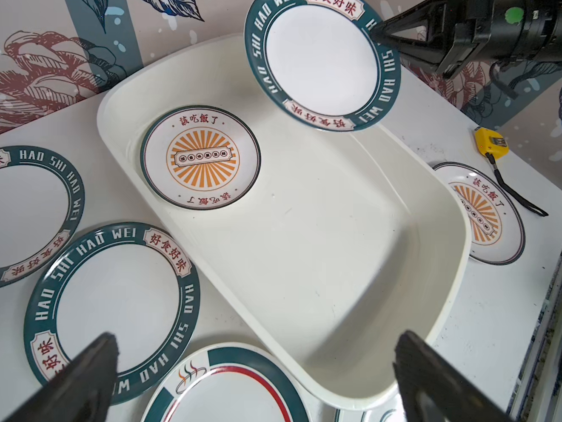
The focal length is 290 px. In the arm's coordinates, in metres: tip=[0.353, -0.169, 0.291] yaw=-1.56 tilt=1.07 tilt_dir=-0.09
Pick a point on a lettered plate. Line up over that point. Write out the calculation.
Lettered plate: at (120, 285)
Going straight down, the gripper lands at: (214, 373)
Gap right in the picture: about -0.117 m
Gap up in the picture: about 0.084 m
Picture right, in the arm's axes = (cos(yaw), sin(yaw)) = (cos(-1.56), sin(-1.56)) = (0.011, -1.000)
Picture up, in the arm's axes = (-sin(yaw), cos(yaw)) = (1.000, 0.011)
Move = gap right * picture right + gap up * picture up = -0.117 * (0.011, -1.000) + 0.084 * (1.000, 0.011) = (0.083, 0.118) m
Goal = tip + move = (0.353, -0.169) + (0.083, 0.118) = (0.436, -0.051) m
Length of the move = sqrt(0.083^2 + 0.118^2) = 0.144 m
Already lined up (within 0.02 m)? 0.144 >= 0.02, so no
